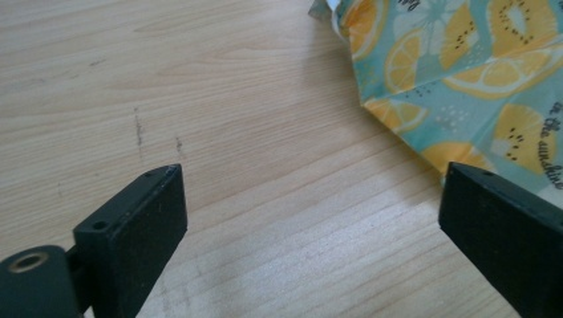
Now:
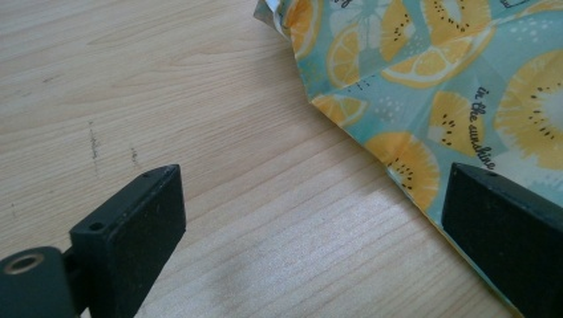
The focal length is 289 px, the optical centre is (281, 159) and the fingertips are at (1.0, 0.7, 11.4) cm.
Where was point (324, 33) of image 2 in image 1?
[387, 35]
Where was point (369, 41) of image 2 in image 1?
[430, 47]
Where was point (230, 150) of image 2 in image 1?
[276, 147]
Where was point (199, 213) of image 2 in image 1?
[245, 209]
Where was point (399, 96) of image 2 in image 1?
[463, 105]
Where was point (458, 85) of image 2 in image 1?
[531, 99]
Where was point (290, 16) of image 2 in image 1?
[350, 16]
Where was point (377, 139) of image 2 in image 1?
[436, 149]
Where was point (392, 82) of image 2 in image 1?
[456, 91]
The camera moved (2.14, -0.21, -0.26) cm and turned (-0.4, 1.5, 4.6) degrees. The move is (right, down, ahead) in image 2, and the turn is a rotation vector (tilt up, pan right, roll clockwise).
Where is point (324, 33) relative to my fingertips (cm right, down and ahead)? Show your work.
Same point in image 1: (387, 35)
Lens distortion: small
Without the rotation = (387, 35) rotated by (0.4, -1.5, -4.6) degrees = (369, 26)
Parallax in x = 369 − 324 = 45 px
Pixels from centre = 369 − 281 = 88 px
Depth = (focal length × move right − pixels from centre × move ahead) / parallax = (289 × 2.14 − 88 × (-0.26)) / 45 = (618.46 − (-22.88)) / 45 = 641.34 / 45 = 14.3 cm
Right of the camera = (x − centre x) × depth / focal length = (324 − 281) × 14.3 / 289 = 2.1 cm
Down from the camera = (y − centre y) × depth / focal length = (33 − 159) × 14.3 / 289 = -6.2 cm
Offset = (right, down, depth) − fingertips = (2.1, -6.2, 14.3) − (1.0, 0.7, 11.4) = (1.1, -6.9, 2.9) cm
Is that point where the fingertips would close? no
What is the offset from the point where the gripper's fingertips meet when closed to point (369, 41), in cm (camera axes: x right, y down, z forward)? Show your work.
Same point in image 1: (430, 47)
Lens distortion: small
Without the rotation = (430, 47) rotated by (0.4, -1.5, -4.6) degrees = (412, 35)
Parallax in x = 412 − 369 = 43 px
Pixels from centre = 412 − 281 = 131 px
Depth = (focal length × move right − pixels from centre × move ahead) / parallax = (289 × 2.14 − 131 × (-0.26)) / 43 = (618.46 − (-34.06)) / 43 = 652.52 / 43 = 15.2 cm
Right of the camera = (x − centre x) × depth / focal length = (369 − 281) × 15.2 / 289 = 4.6 cm
Down from the camera = (y − centre y) × depth / focal length = (41 − 159) × 15.2 / 289 = -6.2 cm
Offset = (right, down, depth) − fingertips = (4.6, -6.2, 15.2) − (1.0, 0.7, 11.4) = (3.6, -6.9, 3.8) cm
Is that point where the fingertips would close? no
